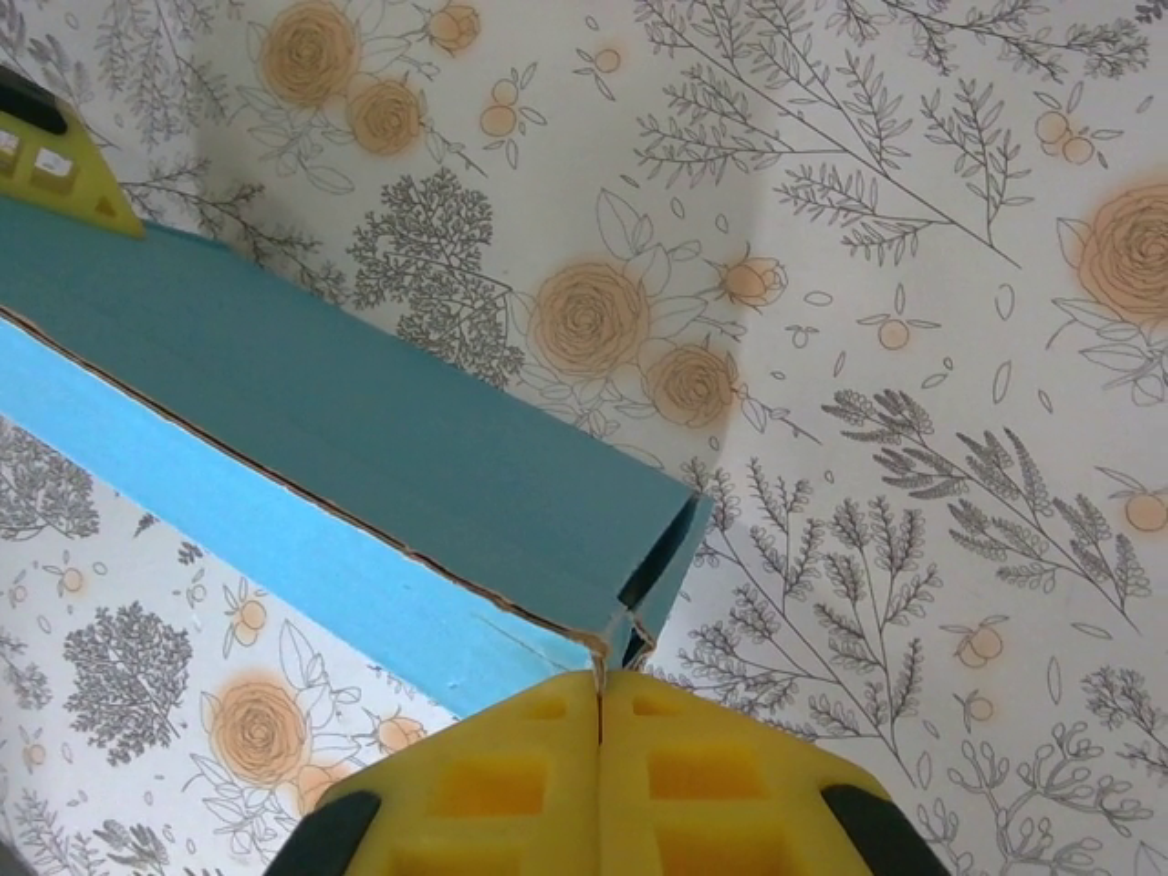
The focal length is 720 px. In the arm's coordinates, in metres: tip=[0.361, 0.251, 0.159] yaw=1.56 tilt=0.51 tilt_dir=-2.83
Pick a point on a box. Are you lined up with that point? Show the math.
Box: pixel (484, 548)
Going straight down, the gripper lands at: (671, 564)
Gap right in the image ≈ -0.020 m
Gap up in the image ≈ 0.020 m
Image right, in the arm's axes = (cos(yaw), sin(yaw)) = (cos(1.56), sin(1.56)) = (0.011, 1.000)
Image up, in the arm's axes = (-sin(yaw), cos(yaw)) = (-1.000, 0.011)
Move = gap right · image right + gap up · image up = -0.020 · (0.011, 1.000) + 0.020 · (-1.000, 0.011) = (-0.020, -0.020) m
Goal = tip + move = (0.361, 0.251) + (-0.020, -0.020) = (0.341, 0.231) m
Distance to move = √((-0.020)² + (-0.020)²) = 0.028 m
Lined up (within 0.02 m)? 0.028 ≥ 0.02, so no
